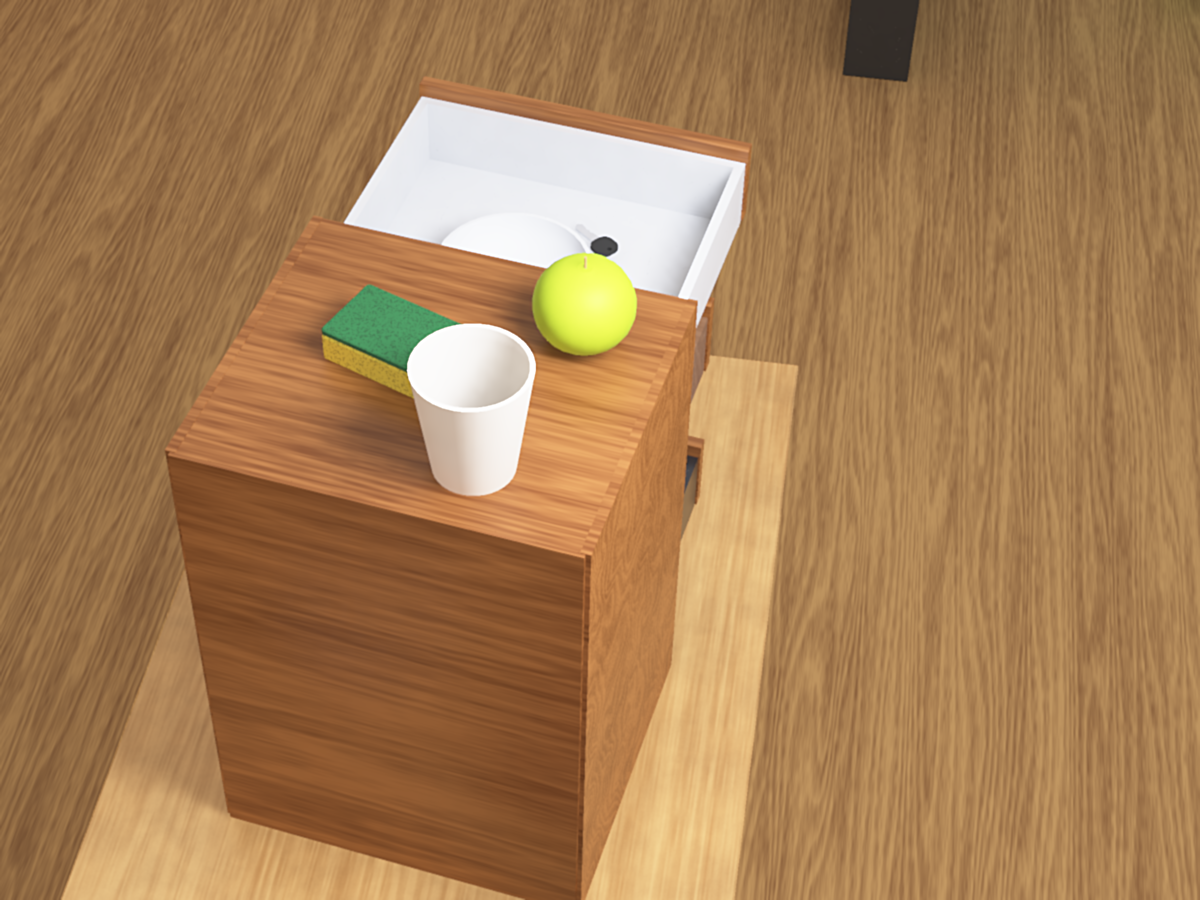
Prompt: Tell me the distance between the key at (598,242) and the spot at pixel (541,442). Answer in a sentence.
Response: The distance from the key at (598,242) to the spot at pixel (541,442) is 0.3 m.

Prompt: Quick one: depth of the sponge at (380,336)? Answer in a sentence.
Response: The estimated depth of the sponge at (380,336) from the camera is 1.6 m.

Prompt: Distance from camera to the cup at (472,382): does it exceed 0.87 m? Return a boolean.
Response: True

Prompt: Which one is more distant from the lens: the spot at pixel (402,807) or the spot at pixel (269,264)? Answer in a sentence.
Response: In terms of distance to the camera, between the spot at pixel (402,807) and the spot at pixel (269,264) the larger belongs to the spot at pixel (269,264).

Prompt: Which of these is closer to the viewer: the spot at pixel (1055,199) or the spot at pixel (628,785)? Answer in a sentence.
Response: Measured from the camera, the closer of the spot at pixel (1055,199) and the spot at pixel (628,785) is the spot at pixel (628,785).

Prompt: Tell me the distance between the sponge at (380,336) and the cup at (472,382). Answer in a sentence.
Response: The distance separating the sponge at (380,336) and the cup at (472,382) is roughly 0.1 m.

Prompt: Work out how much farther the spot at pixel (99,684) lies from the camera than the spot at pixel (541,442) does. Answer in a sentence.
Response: The depth of the spot at pixel (99,684) minus the depth of the spot at pixel (541,442) comes out to 1.4 m.

